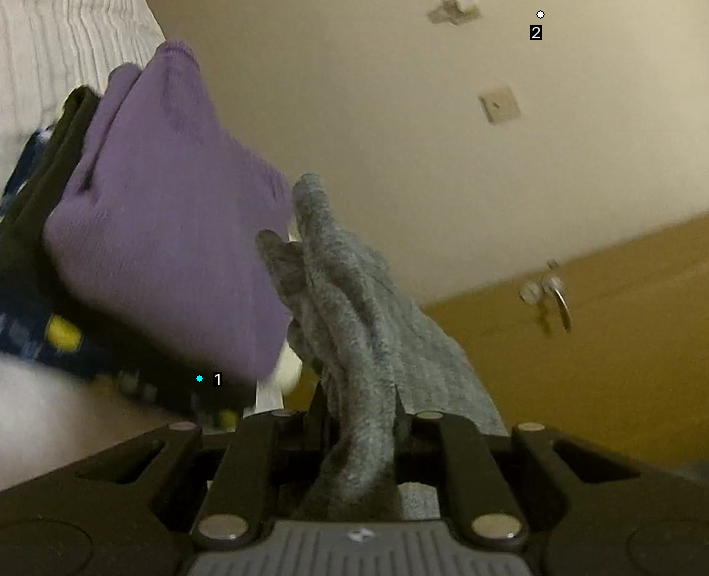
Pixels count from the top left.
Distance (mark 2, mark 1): 127.8 centimetres
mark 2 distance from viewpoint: 107.3 centimetres
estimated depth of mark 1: 41.7 centimetres
